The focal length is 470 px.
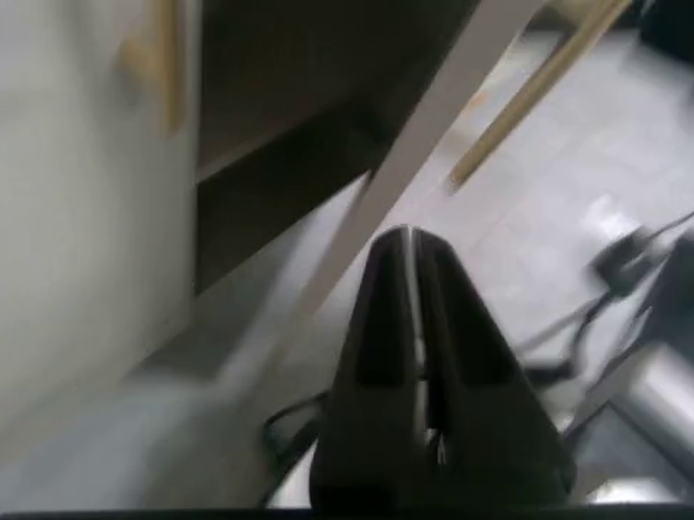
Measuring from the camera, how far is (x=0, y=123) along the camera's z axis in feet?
0.665

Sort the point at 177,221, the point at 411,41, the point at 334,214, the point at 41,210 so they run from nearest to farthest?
1. the point at 41,210
2. the point at 177,221
3. the point at 411,41
4. the point at 334,214

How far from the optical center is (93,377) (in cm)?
52.6

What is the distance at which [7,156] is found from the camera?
22.0 centimetres

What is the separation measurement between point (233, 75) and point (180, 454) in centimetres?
49.6

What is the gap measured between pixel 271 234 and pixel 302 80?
28.3cm

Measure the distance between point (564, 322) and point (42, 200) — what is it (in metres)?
0.924

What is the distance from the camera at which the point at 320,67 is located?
0.491 metres

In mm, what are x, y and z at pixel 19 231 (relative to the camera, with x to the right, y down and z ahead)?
(-178, -15, 265)

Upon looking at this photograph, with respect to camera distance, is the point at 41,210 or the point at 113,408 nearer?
the point at 41,210

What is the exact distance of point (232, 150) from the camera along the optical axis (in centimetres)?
41.4

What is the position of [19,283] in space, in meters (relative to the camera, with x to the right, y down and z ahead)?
(-0.203, 0.015, 0.302)

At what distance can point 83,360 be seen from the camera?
473mm

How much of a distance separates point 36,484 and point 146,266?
1.182ft

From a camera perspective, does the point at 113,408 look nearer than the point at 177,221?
No

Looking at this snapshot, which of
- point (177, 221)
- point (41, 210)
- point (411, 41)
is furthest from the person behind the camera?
point (411, 41)

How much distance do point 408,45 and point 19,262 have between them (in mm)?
461

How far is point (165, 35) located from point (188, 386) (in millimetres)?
578

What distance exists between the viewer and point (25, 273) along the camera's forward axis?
298mm

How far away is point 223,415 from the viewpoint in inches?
27.08

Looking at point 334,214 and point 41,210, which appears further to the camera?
point 334,214

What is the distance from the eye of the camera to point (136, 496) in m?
0.611

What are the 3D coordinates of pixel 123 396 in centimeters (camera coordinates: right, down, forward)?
(-30.1, 18.5, 65.0)
